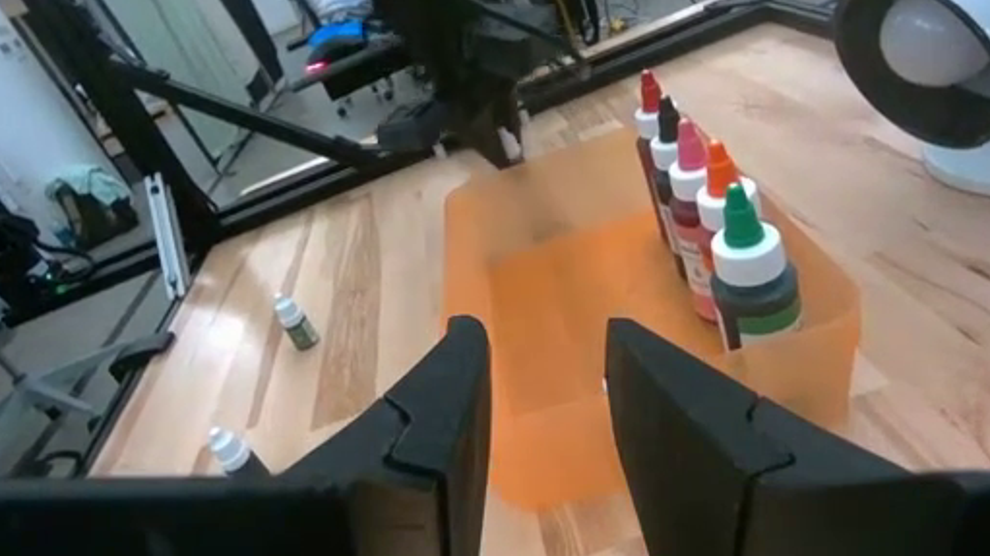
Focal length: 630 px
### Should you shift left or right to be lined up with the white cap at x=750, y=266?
Right

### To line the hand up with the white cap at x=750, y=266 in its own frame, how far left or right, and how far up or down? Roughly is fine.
9 cm to the right and 4 cm down

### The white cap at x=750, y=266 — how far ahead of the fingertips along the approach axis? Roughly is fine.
13 cm

